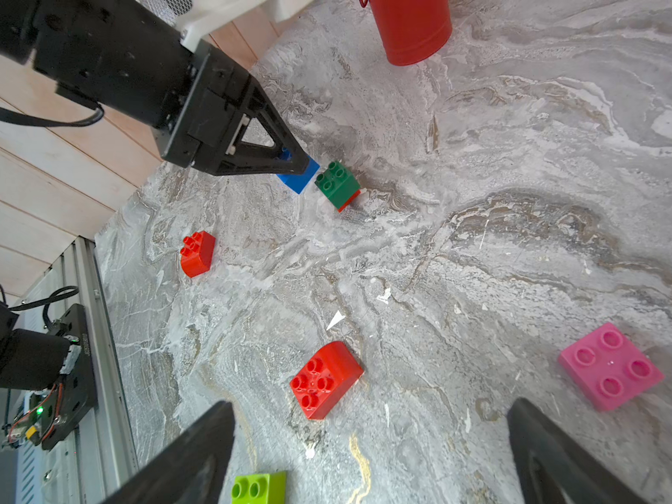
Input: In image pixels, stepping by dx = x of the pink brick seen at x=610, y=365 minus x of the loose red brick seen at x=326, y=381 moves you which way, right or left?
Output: right
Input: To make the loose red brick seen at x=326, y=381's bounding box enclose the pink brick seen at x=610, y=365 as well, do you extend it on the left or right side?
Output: right
